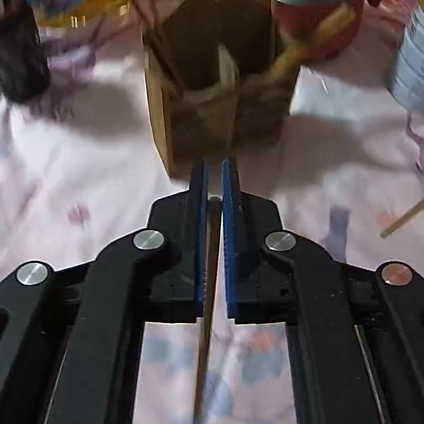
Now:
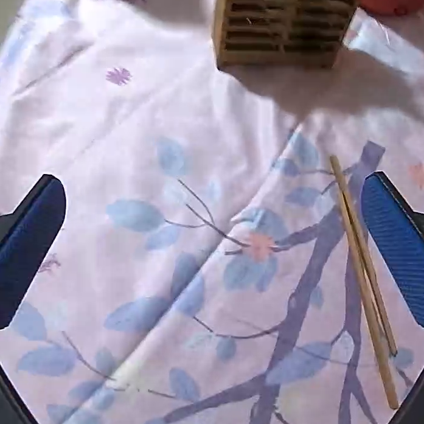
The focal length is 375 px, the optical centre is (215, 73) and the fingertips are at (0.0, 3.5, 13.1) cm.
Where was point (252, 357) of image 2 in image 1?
out of view
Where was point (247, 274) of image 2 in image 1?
[262, 367]
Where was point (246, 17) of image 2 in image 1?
[186, 133]
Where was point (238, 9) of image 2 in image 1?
[179, 130]
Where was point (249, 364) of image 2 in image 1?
out of view
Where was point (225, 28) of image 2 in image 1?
[170, 146]
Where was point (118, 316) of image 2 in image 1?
out of view
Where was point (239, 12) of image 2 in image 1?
[178, 131]
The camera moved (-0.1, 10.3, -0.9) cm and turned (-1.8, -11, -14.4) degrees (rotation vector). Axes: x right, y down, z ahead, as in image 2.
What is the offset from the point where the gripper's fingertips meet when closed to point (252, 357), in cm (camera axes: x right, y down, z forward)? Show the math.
In image 1: out of view, so can't triangulate
Depth ≈ 22.1 cm
Right of the camera ≈ 2.7 cm
Down from the camera ≈ 21.3 cm
Offset = (right, down, depth) - fingertips = (2.7, 21.3, 22.1) - (0.0, 3.5, 13.1) = (2.7, 17.8, 9.0) cm
Is that point where the fingertips would close? no
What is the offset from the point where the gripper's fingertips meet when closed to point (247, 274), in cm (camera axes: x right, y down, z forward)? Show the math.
In image 1: (262, 367)
Lens distortion: too large to triangulate
Depth ≈ 27.0 cm
Right of the camera ≈ 2.6 cm
Down from the camera ≈ 16.2 cm
Offset = (right, down, depth) - fingertips = (2.6, 16.2, 27.0) - (0.0, 3.5, 13.1) = (2.6, 12.7, 13.9) cm
Is that point where the fingertips would close? no
